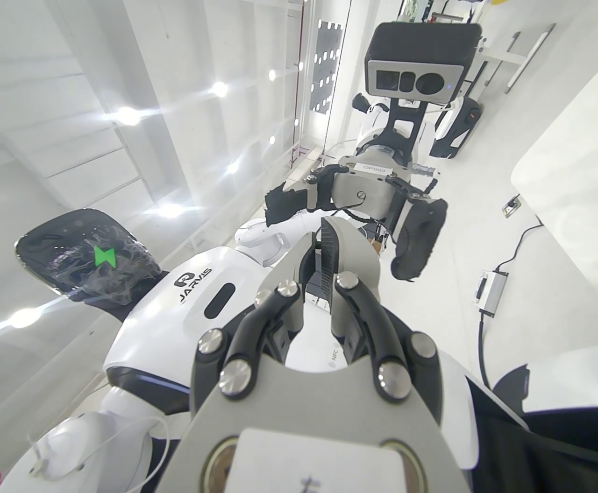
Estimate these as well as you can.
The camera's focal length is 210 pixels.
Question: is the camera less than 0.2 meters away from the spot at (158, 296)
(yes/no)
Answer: no

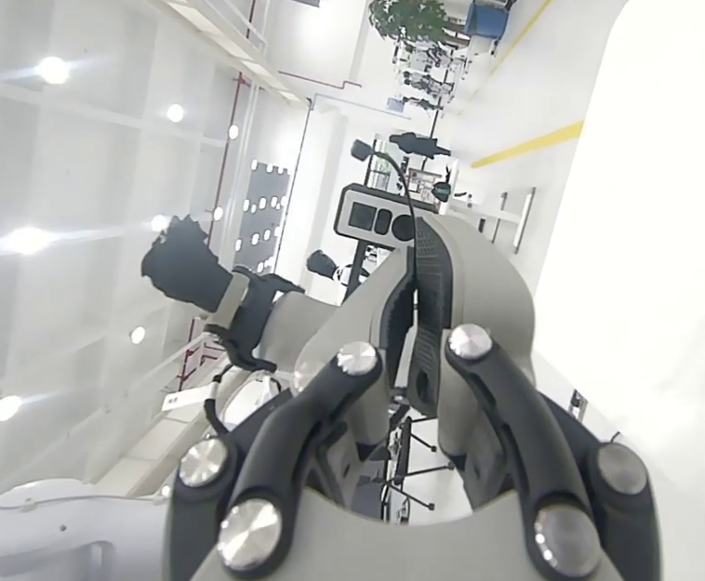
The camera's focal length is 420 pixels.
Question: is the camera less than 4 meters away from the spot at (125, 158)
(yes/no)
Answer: no

